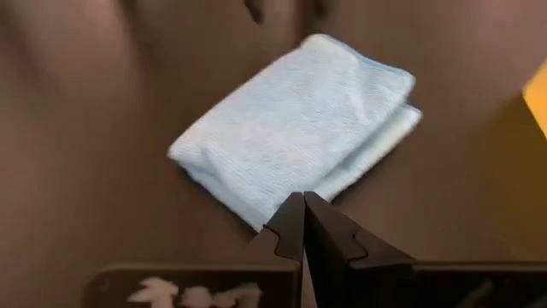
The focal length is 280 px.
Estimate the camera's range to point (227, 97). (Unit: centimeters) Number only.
19.6
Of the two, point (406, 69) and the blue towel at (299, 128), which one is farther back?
point (406, 69)
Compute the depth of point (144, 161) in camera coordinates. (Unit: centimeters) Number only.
18.8
